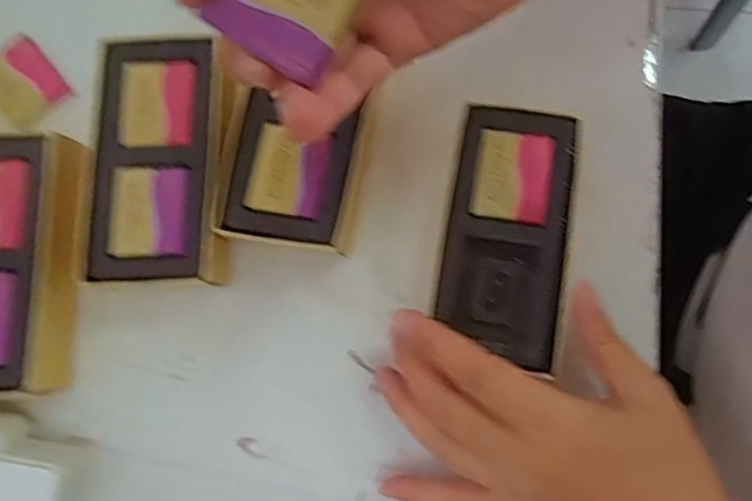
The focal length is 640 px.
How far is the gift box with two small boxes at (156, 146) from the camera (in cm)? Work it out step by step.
Edges: (156, 38), (156, 280)
Physical span ≈ 11.3 cm
Apparent span = 280 − 38 = 242 px
Distance from the camera = focal length × physical span / apparent span = 640 × 11.3 / 242 = 29.9 cm
